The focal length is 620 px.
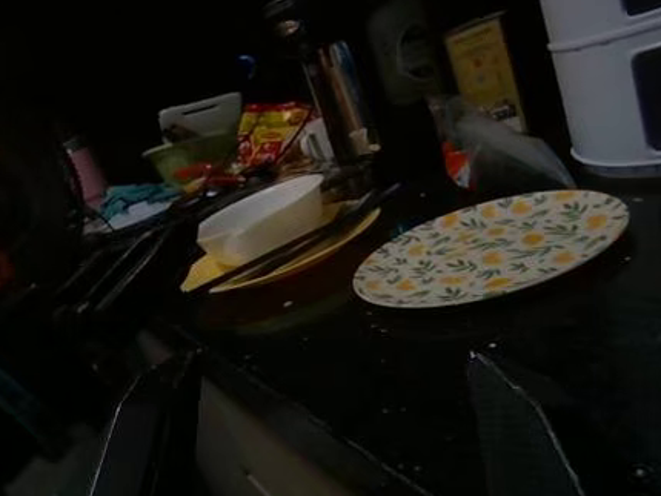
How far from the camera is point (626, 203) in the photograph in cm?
46.5

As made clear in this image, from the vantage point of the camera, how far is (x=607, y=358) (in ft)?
0.969

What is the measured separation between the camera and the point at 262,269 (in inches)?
23.41

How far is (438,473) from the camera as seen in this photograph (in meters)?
0.253

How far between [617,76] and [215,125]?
3.228 ft

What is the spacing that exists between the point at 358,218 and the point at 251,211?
14.7cm

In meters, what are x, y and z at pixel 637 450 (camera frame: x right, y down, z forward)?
(0.111, 0.074, 0.232)

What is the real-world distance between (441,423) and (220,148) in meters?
1.159

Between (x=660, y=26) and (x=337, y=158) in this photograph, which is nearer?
(x=660, y=26)

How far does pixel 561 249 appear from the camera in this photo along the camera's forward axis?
422mm

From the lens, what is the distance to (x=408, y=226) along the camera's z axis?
23.30 inches

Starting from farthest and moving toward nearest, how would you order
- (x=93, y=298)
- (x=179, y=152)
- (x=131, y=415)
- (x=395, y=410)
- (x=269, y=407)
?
(x=179, y=152)
(x=269, y=407)
(x=395, y=410)
(x=93, y=298)
(x=131, y=415)

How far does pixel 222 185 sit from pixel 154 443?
1198mm

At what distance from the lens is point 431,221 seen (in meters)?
0.558

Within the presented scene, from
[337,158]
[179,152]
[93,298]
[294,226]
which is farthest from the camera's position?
[179,152]

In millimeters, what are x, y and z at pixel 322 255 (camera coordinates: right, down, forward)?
(-8, 6, 566)

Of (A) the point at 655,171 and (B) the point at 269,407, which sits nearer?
(B) the point at 269,407

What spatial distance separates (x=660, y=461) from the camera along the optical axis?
0.733ft

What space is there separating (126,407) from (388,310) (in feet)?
1.177

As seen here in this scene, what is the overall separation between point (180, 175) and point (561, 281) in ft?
3.607

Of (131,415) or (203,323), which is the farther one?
(203,323)

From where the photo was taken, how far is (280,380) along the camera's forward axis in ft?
1.282

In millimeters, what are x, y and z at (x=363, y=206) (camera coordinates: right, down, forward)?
(32, -43, 644)
